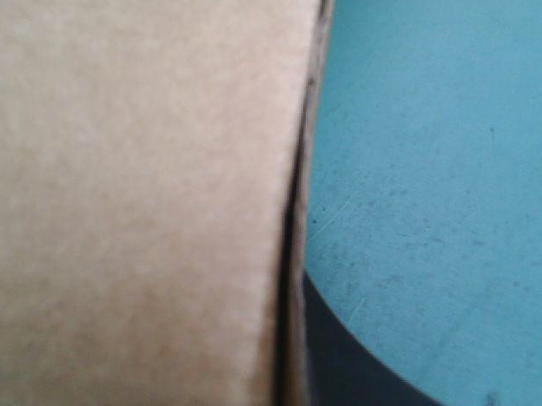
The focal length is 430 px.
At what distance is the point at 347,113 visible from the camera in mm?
265

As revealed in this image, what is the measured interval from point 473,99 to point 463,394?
6.47 inches

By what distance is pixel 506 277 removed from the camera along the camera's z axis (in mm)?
226

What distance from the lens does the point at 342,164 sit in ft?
0.83

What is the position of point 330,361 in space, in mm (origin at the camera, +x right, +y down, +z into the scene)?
(10, 27, 76)

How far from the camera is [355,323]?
22.6 cm

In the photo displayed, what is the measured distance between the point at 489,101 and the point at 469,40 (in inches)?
1.82

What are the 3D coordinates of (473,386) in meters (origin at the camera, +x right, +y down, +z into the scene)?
(0.097, 0.088, 0.212)

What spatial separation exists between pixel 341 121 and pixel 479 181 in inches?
3.36

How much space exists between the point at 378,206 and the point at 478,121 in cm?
8.1

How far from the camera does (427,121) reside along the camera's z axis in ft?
0.85

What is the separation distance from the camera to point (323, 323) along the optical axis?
0.09 metres

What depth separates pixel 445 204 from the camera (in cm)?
24.1

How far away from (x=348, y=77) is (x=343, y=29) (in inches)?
1.49

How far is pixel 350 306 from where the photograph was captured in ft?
0.75

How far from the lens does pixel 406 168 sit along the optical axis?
25.0 centimetres

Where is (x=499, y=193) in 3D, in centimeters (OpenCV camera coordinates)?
(12.6, -0.5, 24.0)

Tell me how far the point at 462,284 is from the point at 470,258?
15mm
